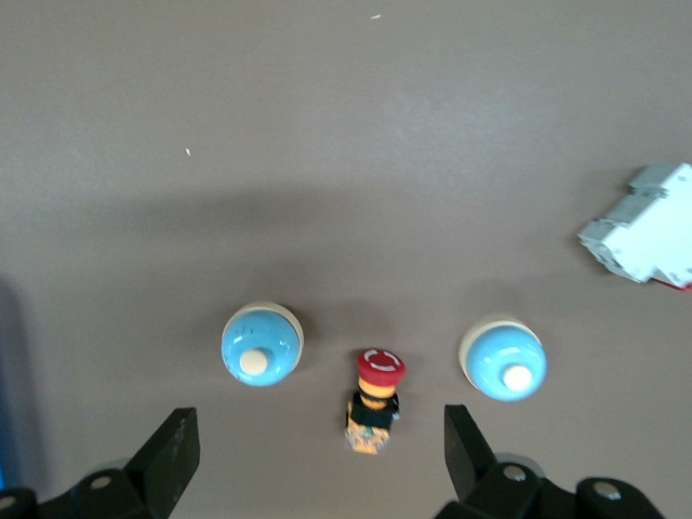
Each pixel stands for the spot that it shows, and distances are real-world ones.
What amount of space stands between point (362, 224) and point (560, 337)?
186 mm

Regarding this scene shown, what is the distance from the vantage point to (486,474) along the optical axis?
0.355ft

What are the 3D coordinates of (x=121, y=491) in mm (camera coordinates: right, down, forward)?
(-54, 55, 99)

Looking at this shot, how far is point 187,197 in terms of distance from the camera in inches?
12.57

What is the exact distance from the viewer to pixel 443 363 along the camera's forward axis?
345 millimetres

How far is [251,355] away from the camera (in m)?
0.30

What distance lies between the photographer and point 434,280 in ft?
1.08

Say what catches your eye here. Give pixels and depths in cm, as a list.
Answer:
- white breaker (640, 235): 28.6 cm
- red push-button (374, 399): 32.4 cm

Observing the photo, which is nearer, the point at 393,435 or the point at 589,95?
the point at 589,95

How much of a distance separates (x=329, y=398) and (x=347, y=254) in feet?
0.41

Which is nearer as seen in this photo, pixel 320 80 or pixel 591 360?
pixel 320 80

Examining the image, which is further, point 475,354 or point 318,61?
point 475,354

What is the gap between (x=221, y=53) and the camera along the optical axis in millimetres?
298

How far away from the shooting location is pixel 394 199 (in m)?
0.32

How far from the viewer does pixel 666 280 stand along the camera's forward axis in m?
0.30

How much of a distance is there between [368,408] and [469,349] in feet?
0.30

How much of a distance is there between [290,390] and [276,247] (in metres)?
0.12

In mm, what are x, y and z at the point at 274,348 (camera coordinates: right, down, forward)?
(-54, 64, 306)
